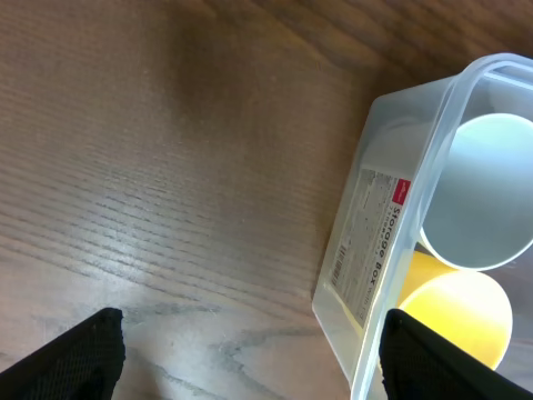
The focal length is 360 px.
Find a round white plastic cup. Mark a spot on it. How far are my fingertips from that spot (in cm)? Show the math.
Where the fingertips would meet: at (244, 328), depth ≈ 9.5 cm
Round white plastic cup: at (494, 192), depth ≈ 20.5 cm
Ahead = object depth − fingertip depth = 20.5 − 9.5 = 11.0 cm
Right of the fingertips ≈ 14.3 cm
Down from the fingertips ≈ -3.8 cm
Straight-line distance = √(ahead² + right² + down²) = √(11.0² + 14.3² + (-3.8)²) = 18.4 cm
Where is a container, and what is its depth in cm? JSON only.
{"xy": [509, 83], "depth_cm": 15.9}
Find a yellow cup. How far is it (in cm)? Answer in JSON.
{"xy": [455, 299], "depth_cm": 19.4}
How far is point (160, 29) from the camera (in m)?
0.213
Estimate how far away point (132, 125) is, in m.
0.222
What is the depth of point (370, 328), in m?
0.173
